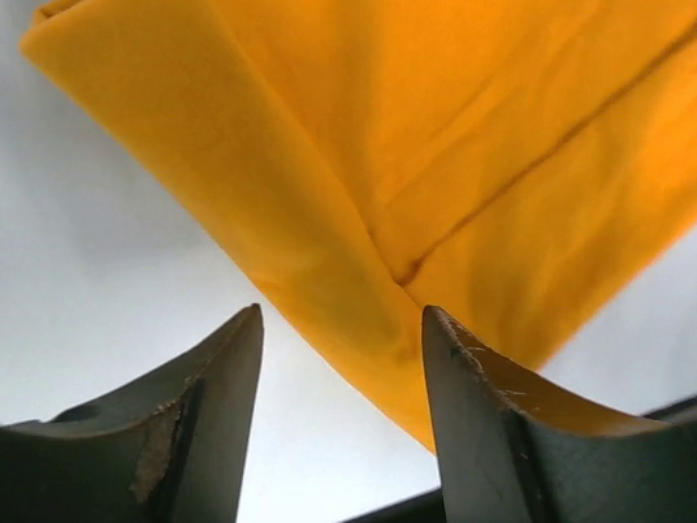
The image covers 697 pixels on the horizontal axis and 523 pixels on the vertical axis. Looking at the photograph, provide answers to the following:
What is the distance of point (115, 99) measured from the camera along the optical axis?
0.129 metres

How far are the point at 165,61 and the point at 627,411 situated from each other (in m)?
0.333

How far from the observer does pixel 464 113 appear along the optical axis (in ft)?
0.612

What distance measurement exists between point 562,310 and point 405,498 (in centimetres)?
13.3

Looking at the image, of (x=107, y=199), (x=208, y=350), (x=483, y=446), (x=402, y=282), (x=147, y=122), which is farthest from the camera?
(x=402, y=282)

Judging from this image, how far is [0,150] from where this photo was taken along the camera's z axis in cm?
14.1

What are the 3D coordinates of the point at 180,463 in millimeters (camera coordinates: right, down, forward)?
(-26, 31, 79)

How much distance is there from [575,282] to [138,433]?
0.220 metres

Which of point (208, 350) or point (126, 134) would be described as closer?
point (208, 350)

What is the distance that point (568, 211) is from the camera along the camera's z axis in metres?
0.223

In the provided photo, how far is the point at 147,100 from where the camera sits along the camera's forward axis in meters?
0.131

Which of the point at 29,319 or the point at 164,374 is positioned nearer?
the point at 164,374

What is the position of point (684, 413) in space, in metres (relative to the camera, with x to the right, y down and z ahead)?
(0.233, 0.105, 0.350)

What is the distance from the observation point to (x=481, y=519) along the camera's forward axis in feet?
0.293

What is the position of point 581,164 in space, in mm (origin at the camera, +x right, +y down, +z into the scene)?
(99, -41, 215)

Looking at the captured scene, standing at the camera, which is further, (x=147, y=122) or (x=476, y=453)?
(x=147, y=122)

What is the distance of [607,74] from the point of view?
0.670ft

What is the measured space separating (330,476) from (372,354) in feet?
0.298

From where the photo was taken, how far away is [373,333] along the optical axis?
0.612 ft

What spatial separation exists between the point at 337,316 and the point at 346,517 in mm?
142

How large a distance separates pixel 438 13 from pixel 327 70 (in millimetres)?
42

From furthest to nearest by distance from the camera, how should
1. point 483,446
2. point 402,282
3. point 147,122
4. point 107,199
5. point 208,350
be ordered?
1. point 402,282
2. point 107,199
3. point 147,122
4. point 208,350
5. point 483,446

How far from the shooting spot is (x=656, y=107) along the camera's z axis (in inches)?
8.50
